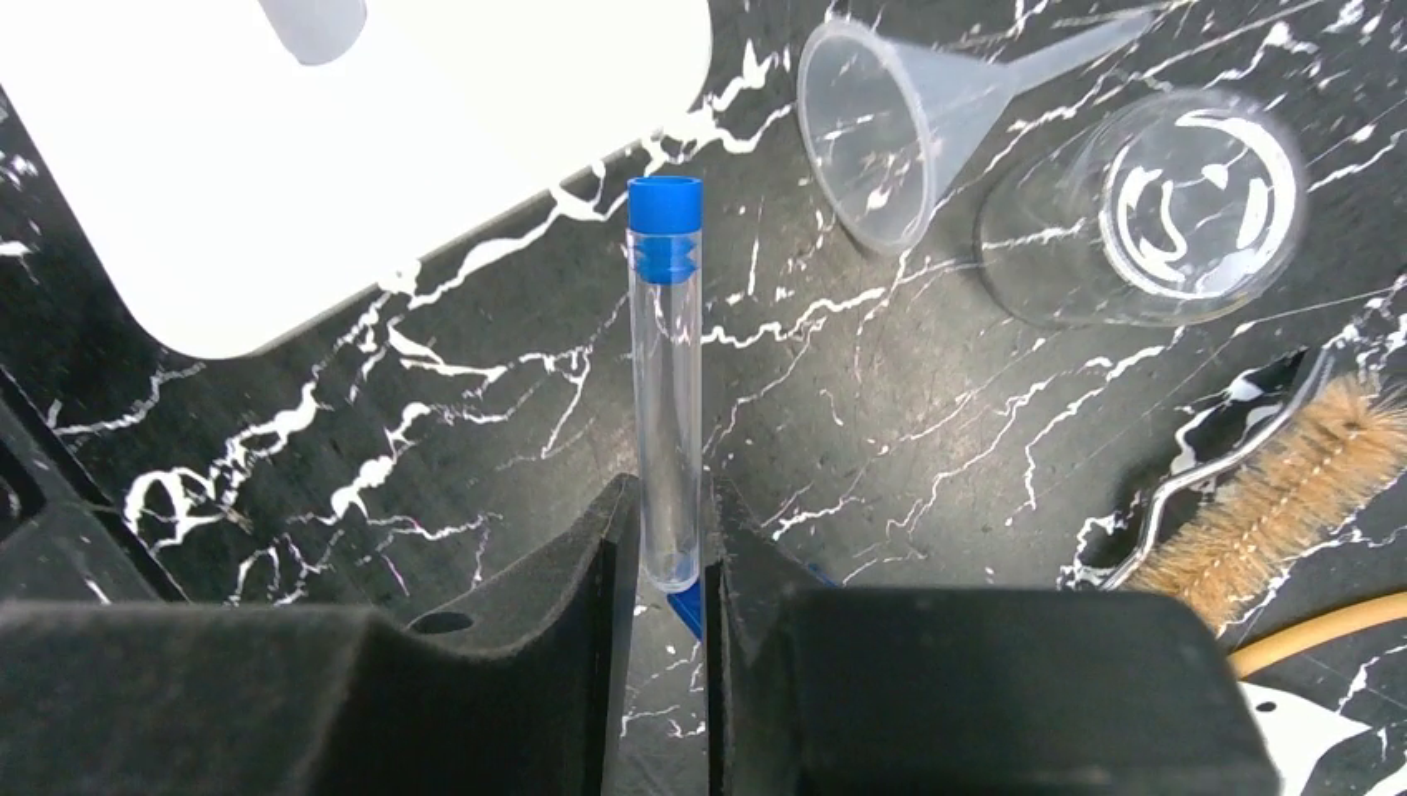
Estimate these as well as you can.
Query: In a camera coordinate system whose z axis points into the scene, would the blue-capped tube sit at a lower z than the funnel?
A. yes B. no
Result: A. yes
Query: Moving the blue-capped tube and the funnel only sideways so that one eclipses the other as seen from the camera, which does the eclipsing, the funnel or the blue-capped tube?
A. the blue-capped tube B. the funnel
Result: A. the blue-capped tube
